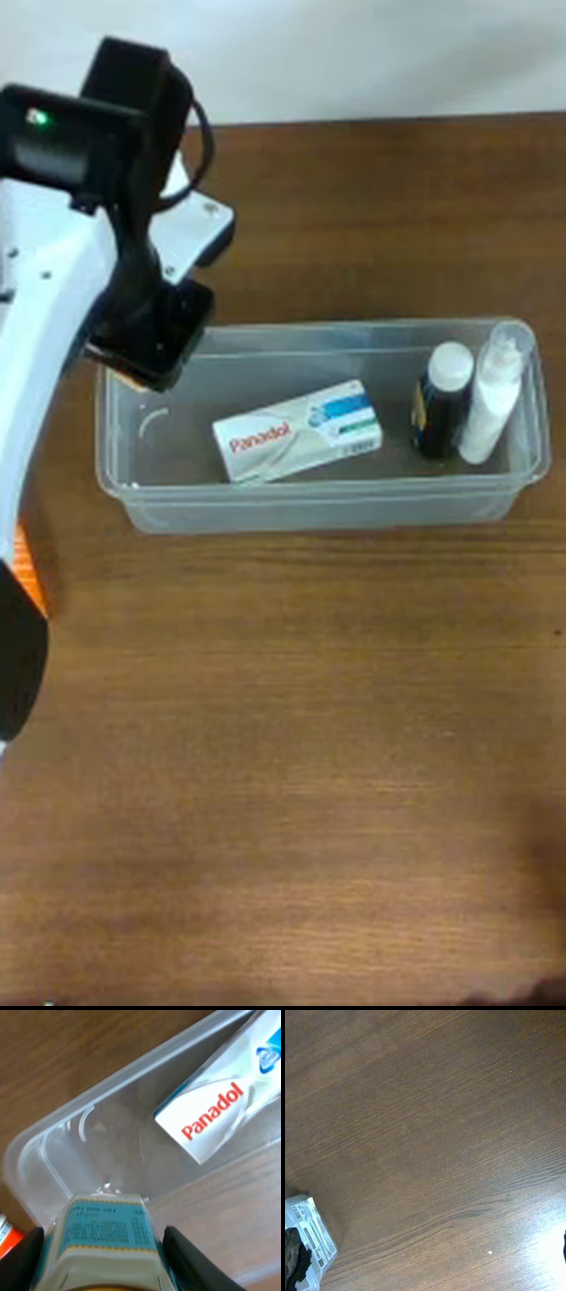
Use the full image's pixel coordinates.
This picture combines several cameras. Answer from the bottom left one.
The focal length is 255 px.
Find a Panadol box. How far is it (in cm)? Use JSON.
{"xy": [223, 1112], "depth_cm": 17.8}
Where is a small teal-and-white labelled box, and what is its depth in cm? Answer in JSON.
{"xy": [100, 1236], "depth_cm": 7.2}
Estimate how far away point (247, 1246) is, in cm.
25.3
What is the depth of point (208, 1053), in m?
0.196
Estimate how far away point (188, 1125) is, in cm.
18.3
